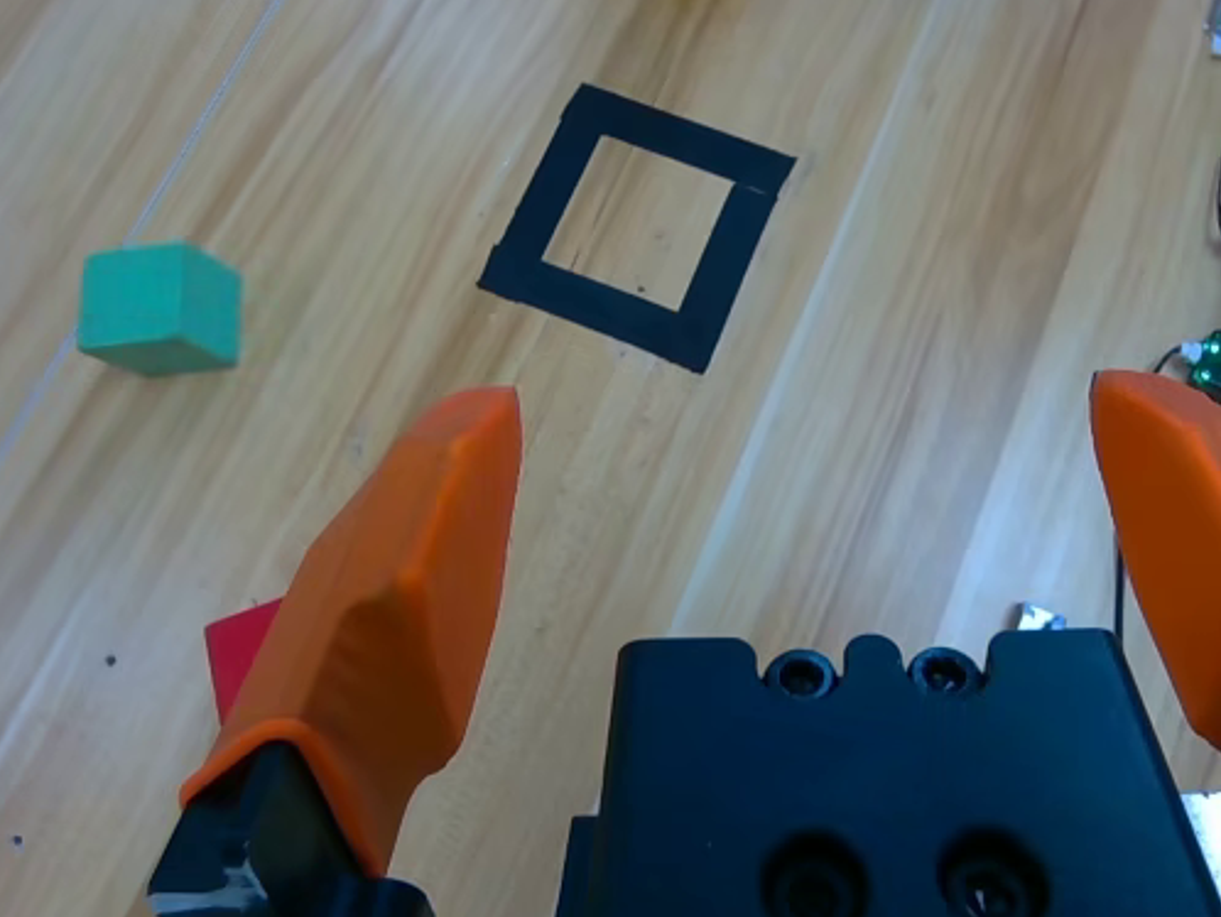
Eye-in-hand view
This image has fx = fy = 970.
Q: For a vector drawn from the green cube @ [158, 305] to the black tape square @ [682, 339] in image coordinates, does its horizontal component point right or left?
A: right
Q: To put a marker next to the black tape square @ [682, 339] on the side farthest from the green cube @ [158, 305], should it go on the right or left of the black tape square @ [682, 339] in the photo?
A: right
